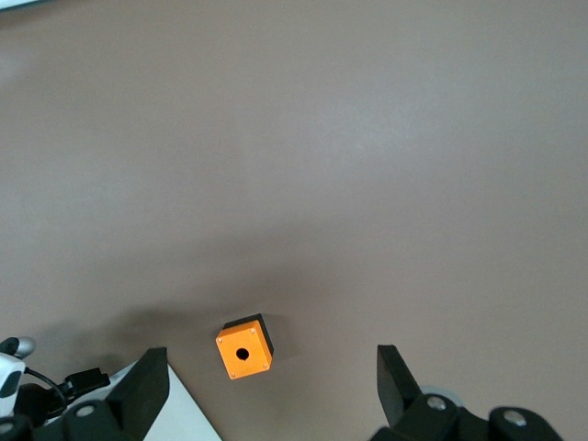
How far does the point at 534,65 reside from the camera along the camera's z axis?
55.1cm

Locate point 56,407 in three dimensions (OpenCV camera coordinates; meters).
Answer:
(-0.352, 0.273, 0.517)

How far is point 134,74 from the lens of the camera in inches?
23.69

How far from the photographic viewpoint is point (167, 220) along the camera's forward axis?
63.8 centimetres

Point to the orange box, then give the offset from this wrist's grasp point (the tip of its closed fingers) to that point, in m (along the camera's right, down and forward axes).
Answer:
(243, 350), offset (-0.080, 0.164, 0.453)

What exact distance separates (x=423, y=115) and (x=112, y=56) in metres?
0.531

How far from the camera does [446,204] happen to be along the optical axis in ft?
1.950

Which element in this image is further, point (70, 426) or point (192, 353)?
point (192, 353)

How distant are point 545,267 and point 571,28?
1.236 ft

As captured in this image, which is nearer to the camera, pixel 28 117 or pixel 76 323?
pixel 28 117

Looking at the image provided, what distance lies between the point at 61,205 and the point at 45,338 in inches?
10.71

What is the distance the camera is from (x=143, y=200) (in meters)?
0.636

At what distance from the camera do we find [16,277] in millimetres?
678

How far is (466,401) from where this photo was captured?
64.4 cm

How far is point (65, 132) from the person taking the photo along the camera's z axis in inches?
24.68

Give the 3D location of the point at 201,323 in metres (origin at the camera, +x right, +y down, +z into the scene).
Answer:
(-0.177, 0.191, 0.663)

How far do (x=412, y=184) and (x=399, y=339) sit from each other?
278 millimetres

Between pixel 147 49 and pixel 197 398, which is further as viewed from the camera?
pixel 197 398
